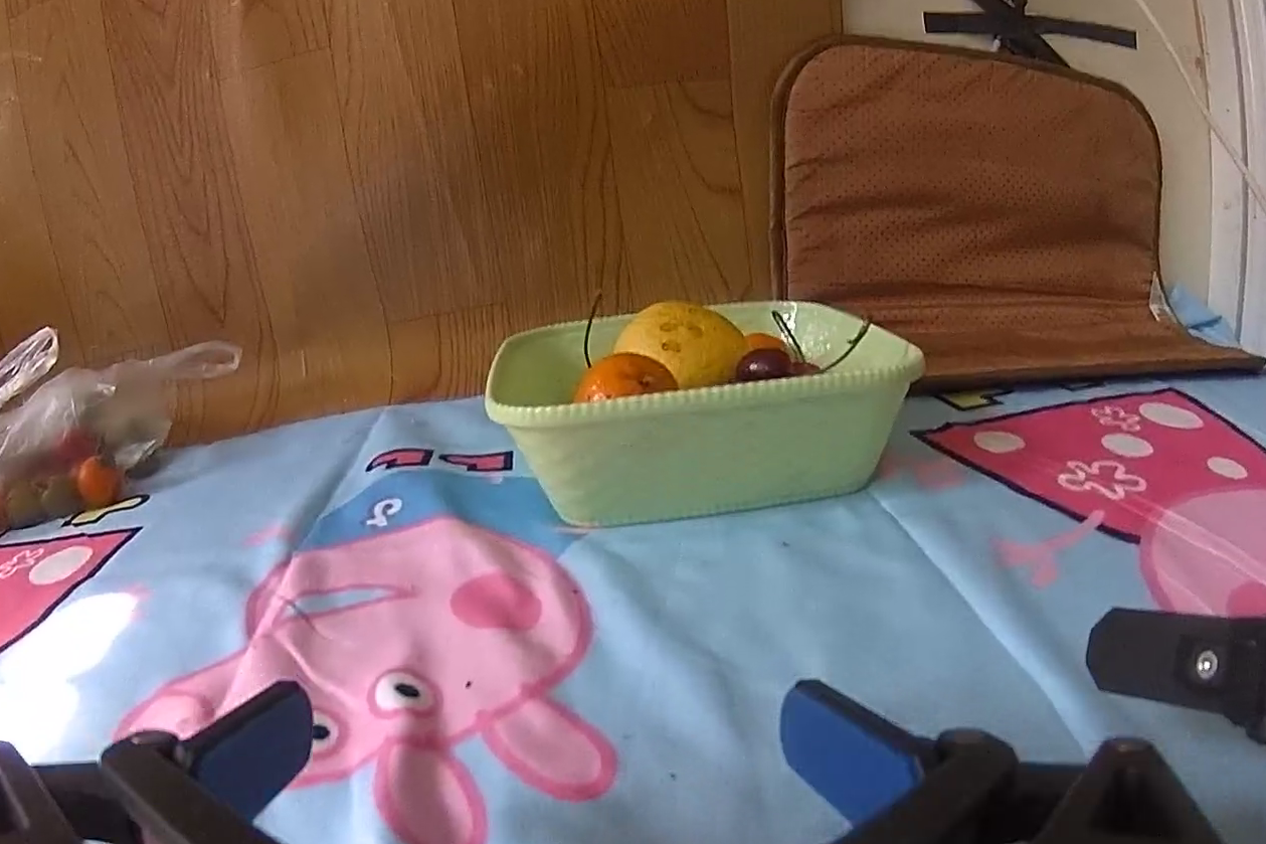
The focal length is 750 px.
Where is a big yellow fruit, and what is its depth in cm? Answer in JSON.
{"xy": [697, 342], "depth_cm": 31.7}
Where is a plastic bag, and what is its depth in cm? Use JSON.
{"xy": [26, 452], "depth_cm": 38.6}
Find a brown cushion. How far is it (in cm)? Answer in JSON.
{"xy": [970, 201], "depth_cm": 46.3}
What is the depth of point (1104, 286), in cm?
48.6
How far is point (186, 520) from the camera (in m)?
0.36
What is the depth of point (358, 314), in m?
0.52
